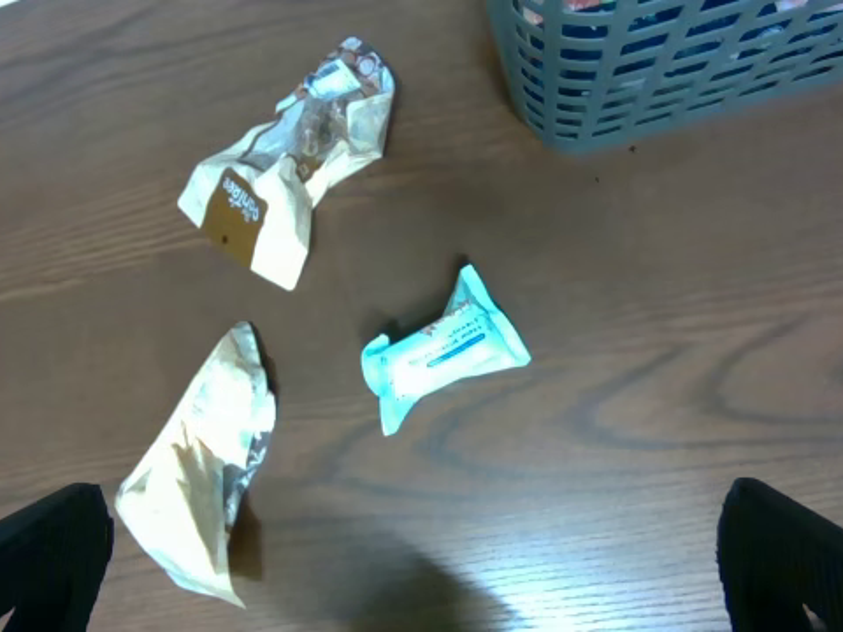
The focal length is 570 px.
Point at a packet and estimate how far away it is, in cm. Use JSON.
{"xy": [469, 344], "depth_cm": 41.5}
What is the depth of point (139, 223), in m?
0.541
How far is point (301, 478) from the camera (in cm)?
46.4
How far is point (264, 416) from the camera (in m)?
0.465
